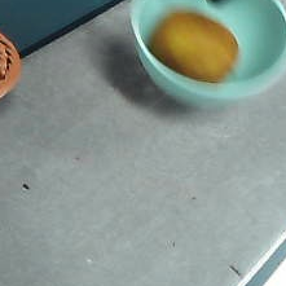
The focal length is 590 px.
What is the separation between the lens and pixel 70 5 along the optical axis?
529 millimetres

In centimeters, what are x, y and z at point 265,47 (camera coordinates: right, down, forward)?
(10.0, -7.8, 47.1)

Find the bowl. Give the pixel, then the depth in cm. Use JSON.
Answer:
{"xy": [272, 32], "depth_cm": 46.8}

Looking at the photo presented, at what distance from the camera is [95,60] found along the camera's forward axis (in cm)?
50.1

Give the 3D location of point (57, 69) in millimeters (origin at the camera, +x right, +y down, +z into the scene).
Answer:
(-71, -62, 490)

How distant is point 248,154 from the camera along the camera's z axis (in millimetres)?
466

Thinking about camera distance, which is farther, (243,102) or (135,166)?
(243,102)

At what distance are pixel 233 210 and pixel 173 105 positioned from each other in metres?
0.102

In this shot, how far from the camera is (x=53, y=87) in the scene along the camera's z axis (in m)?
0.477

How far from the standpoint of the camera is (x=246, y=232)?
16.83 inches

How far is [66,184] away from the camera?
0.430 metres

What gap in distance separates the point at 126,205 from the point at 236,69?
0.143 metres

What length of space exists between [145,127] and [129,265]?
11.5 cm

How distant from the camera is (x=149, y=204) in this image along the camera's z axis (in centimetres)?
43.0

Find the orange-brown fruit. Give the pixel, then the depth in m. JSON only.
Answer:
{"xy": [194, 44], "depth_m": 0.452}

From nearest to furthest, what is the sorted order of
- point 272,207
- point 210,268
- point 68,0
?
point 210,268 < point 272,207 < point 68,0

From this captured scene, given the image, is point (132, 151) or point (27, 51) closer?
point (132, 151)

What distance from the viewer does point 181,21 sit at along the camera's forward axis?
0.463m

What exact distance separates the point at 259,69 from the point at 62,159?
0.556 ft
